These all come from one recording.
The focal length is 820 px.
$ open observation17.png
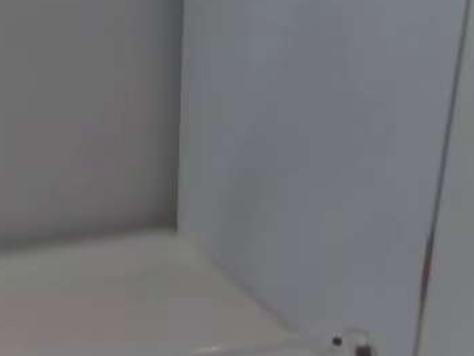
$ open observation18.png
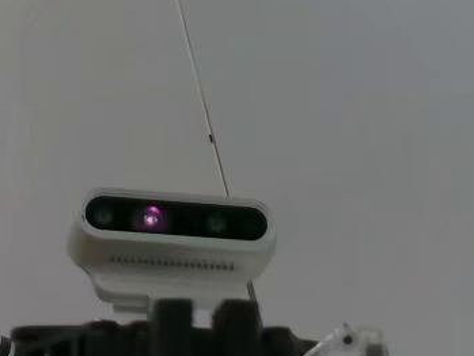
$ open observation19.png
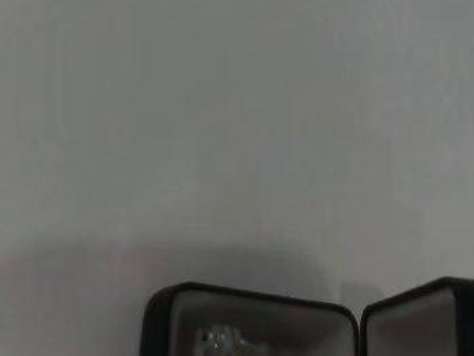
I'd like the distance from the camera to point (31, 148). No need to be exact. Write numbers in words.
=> twenty-four centimetres
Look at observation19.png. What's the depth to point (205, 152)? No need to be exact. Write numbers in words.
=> twenty-six centimetres
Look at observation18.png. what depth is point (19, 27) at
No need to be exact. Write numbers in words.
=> seventy-seven centimetres
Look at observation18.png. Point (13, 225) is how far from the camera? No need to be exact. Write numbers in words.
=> seventy-eight centimetres
